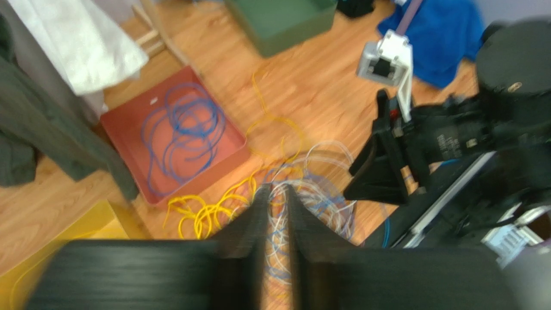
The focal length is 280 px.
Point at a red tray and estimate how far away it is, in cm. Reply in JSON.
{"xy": [123, 123], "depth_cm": 51.5}
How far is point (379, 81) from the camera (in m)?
0.255
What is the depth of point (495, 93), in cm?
18.6
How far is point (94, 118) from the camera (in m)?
0.467
